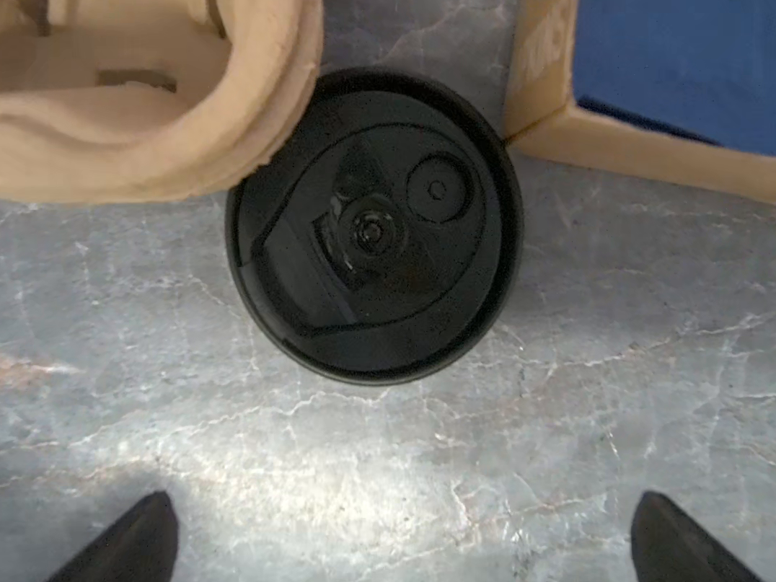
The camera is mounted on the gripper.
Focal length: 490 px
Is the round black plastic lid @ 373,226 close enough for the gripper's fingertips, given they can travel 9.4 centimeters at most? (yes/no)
yes
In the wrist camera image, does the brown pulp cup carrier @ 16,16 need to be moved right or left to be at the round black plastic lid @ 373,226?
right
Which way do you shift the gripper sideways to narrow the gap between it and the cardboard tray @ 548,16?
right
